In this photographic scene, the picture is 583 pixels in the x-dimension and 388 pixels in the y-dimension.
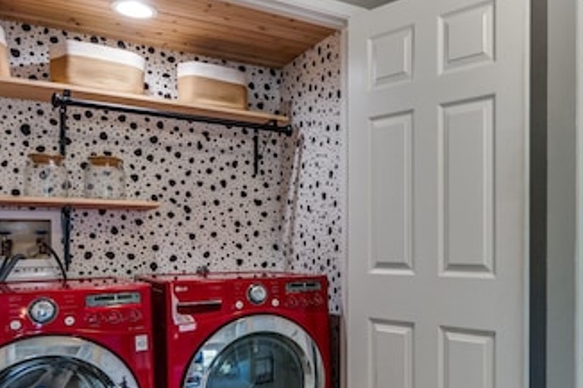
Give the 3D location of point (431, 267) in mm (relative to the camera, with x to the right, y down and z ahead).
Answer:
(526, 273, 1936)

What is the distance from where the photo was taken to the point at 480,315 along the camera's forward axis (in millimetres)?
1774

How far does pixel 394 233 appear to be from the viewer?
2.09 metres

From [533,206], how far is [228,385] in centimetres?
141

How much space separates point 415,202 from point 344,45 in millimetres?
855

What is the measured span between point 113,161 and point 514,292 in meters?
1.89

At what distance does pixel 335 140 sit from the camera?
2565 millimetres

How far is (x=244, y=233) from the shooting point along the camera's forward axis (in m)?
3.03

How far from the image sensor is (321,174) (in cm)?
269

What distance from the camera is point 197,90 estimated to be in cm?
274

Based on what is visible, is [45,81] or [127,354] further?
[45,81]

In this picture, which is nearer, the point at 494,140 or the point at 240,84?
the point at 494,140

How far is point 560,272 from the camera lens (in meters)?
1.89

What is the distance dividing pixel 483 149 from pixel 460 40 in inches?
16.0

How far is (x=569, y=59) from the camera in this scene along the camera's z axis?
6.51ft

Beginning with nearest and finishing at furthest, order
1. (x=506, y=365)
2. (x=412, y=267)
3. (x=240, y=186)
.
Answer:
(x=506, y=365) < (x=412, y=267) < (x=240, y=186)

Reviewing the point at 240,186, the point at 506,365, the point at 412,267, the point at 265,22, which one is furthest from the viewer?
the point at 240,186

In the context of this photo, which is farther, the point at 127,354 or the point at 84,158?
the point at 84,158

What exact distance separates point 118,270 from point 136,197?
0.37 metres

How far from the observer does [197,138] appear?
9.73 feet

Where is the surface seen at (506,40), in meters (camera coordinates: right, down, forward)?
(0.73, -0.51, 1.78)

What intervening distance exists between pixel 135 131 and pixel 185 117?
25 centimetres

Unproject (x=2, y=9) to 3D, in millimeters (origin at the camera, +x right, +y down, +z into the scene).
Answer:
(-1169, -748, 2576)
